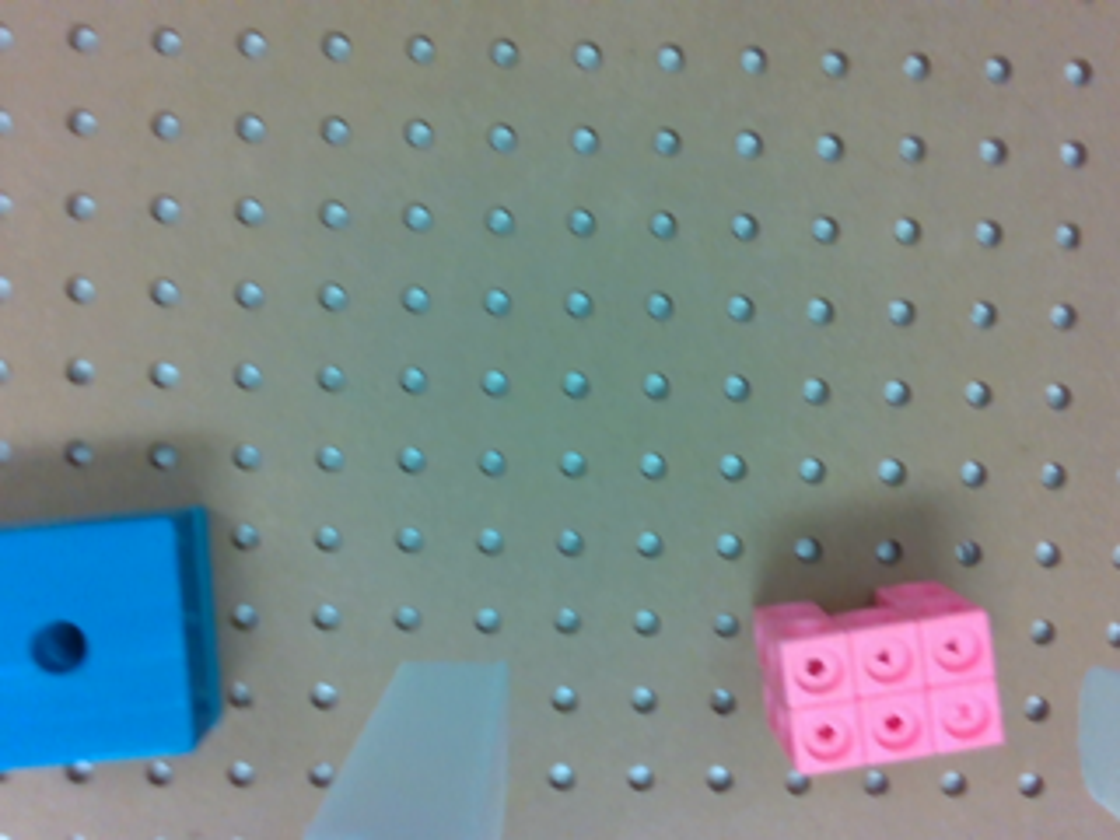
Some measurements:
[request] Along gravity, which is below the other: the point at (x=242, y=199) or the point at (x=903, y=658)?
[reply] the point at (x=242, y=199)
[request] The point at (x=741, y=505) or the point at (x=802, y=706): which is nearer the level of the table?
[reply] the point at (x=741, y=505)
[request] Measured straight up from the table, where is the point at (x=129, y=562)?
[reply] 28 millimeters
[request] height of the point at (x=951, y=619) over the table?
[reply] 39 millimeters
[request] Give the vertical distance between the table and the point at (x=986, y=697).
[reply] 39 millimeters
